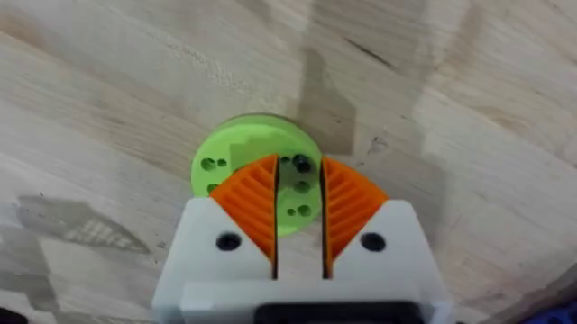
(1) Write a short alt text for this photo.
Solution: A gripper with orange ridged fingers is positioned over a round green object with holes on a light wooden surface.
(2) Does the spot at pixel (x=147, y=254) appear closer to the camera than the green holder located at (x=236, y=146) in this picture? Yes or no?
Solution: no
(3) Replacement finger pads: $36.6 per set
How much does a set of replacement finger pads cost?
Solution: $36.6
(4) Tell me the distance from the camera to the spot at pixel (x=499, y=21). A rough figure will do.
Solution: 17 cm
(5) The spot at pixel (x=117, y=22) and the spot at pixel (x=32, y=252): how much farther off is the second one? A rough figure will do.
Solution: 10 cm
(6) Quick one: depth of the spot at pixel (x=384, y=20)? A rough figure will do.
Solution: 18 cm
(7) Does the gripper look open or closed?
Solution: Partly open
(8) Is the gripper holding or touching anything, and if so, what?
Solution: Unclear; its fingers are over a green disc
